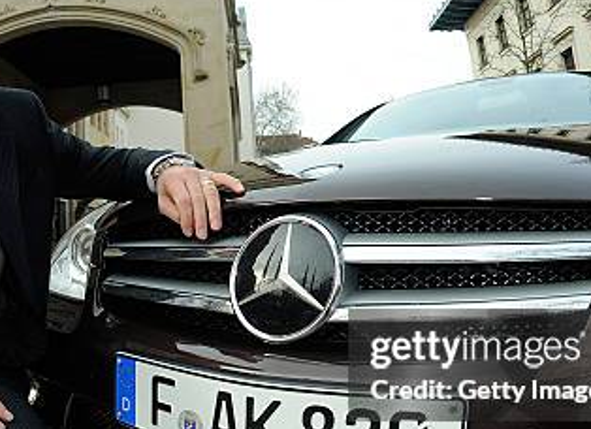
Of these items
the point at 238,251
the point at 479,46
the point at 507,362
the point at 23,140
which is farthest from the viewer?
the point at 479,46

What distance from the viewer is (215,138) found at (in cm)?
1023

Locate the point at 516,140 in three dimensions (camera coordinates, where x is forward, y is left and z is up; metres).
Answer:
(1.52, -0.50, 0.17)

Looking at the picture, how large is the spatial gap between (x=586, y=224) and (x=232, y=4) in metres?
12.5

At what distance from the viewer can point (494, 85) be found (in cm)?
281

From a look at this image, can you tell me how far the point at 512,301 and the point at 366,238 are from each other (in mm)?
255

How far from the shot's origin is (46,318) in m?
1.44

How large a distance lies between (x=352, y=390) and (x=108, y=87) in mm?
13665

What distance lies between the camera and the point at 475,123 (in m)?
2.40

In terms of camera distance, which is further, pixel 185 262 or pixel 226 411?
pixel 185 262

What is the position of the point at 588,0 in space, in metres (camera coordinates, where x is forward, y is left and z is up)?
(17.46, -7.47, 5.49)

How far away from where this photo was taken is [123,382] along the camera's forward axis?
122 centimetres

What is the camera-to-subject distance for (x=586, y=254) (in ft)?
3.51

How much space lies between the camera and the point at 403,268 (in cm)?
111

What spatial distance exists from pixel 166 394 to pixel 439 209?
584 mm

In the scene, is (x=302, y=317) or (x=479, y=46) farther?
(x=479, y=46)

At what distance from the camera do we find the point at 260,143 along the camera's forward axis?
39.1 metres

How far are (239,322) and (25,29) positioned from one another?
1115 centimetres

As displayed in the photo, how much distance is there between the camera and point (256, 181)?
142 centimetres

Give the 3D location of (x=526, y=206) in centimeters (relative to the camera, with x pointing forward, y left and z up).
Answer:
(111, -38, 1)

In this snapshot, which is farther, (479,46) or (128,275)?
(479,46)

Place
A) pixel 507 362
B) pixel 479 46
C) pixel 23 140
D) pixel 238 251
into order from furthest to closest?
pixel 479 46 > pixel 23 140 > pixel 238 251 > pixel 507 362

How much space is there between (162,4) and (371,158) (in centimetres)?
1005
